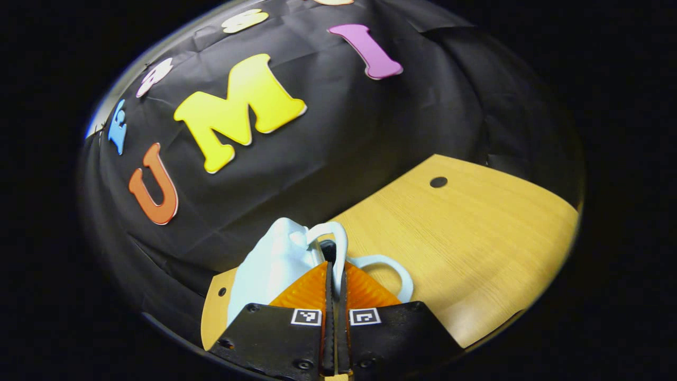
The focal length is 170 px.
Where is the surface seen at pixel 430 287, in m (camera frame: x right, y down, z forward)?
(0.153, 0.177, 0.203)

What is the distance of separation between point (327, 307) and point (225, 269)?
65.5 cm

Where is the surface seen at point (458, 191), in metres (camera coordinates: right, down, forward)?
(0.303, -0.003, 0.344)

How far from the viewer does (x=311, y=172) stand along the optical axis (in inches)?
16.78

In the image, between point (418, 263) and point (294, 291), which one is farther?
point (418, 263)

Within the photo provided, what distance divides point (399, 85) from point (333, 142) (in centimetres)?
29.2

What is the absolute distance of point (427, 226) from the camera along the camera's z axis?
0.32 meters

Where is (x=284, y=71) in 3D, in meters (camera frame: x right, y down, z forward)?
(-0.140, -0.360, 0.311)

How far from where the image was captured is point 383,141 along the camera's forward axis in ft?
1.44

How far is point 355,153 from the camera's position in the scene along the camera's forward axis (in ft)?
1.42

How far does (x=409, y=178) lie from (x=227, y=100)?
0.59 meters

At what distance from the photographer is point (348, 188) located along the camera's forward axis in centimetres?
47.4

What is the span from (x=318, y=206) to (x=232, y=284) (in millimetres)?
450

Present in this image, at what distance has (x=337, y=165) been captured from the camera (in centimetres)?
43.6

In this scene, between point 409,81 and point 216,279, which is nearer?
point 409,81

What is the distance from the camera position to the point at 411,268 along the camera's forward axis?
256mm

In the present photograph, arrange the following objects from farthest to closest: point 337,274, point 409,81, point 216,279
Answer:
point 216,279, point 409,81, point 337,274

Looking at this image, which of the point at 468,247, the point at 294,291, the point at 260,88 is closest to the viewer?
the point at 294,291

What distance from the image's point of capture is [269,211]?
441mm

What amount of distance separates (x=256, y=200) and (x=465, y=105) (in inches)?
30.58

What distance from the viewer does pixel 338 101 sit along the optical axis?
369 millimetres

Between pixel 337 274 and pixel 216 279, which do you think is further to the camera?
pixel 216 279

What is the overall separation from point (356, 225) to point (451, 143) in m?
0.47
